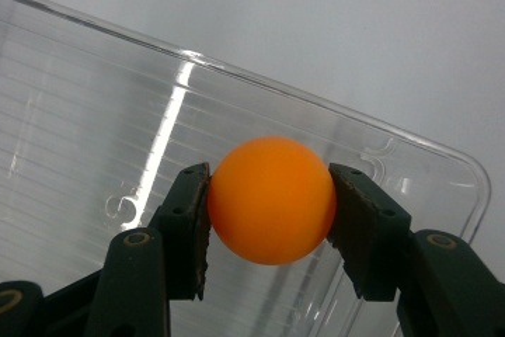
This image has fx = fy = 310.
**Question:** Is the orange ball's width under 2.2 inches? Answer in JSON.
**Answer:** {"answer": true}

